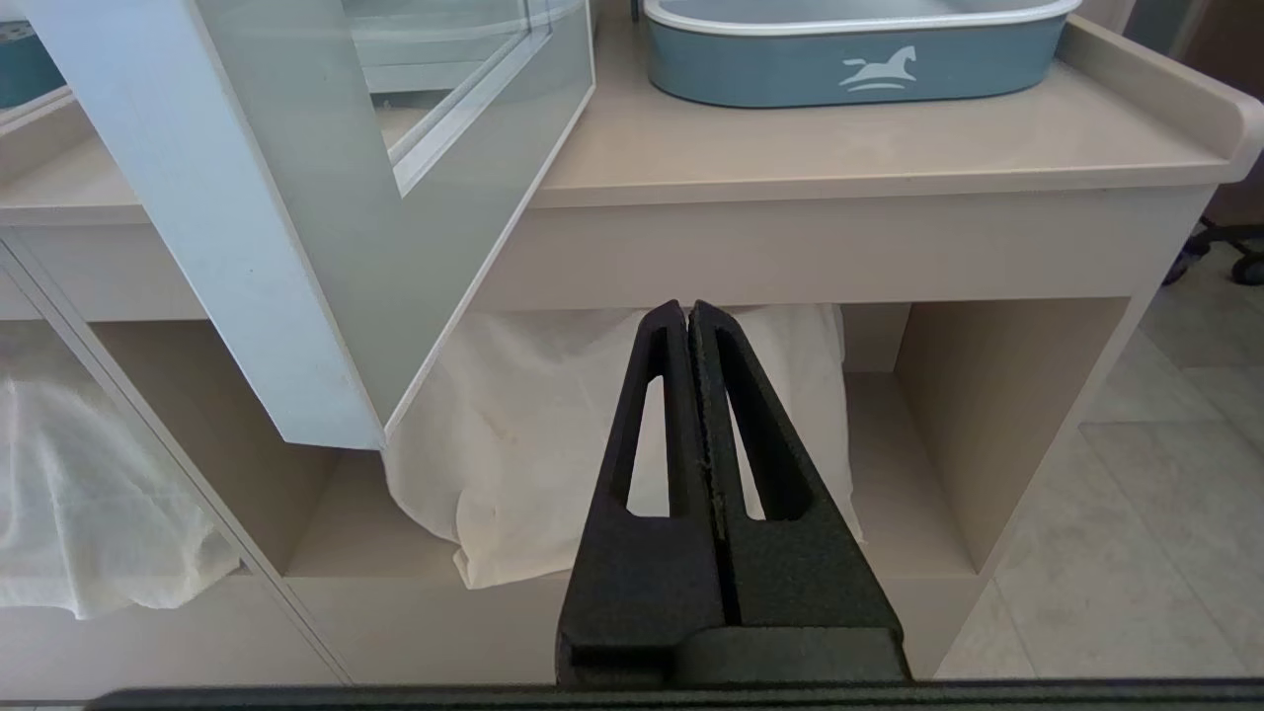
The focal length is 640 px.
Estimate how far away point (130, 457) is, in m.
0.749
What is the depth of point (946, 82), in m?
0.477
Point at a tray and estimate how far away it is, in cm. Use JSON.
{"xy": [848, 44], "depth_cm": 46.0}
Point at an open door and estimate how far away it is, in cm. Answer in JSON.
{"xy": [296, 197], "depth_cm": 16.2}
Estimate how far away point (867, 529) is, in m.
0.763
